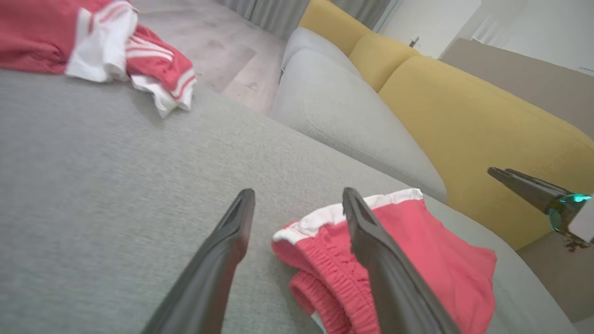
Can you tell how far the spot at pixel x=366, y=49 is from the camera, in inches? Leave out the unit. 79.9
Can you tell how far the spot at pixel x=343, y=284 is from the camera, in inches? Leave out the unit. 5.3
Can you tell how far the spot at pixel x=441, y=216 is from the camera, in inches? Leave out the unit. 16.0
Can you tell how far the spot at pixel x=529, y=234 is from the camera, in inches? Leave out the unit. 26.7
